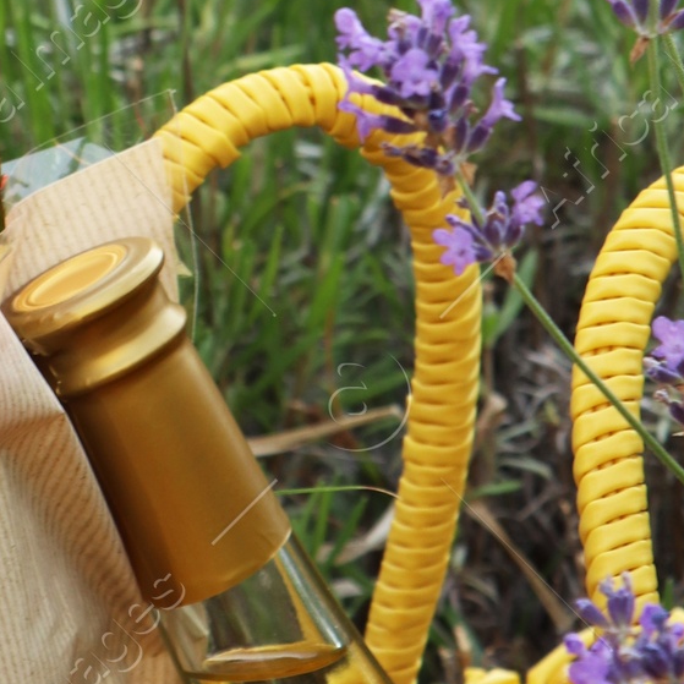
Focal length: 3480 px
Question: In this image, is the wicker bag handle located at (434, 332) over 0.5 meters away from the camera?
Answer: yes

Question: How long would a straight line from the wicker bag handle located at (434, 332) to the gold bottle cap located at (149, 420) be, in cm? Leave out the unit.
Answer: 11.3

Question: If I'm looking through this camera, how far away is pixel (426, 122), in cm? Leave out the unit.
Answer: 70.1

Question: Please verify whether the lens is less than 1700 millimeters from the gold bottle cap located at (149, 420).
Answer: yes

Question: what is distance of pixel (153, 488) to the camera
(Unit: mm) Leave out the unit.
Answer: 800

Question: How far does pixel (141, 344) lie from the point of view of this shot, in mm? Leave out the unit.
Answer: 783

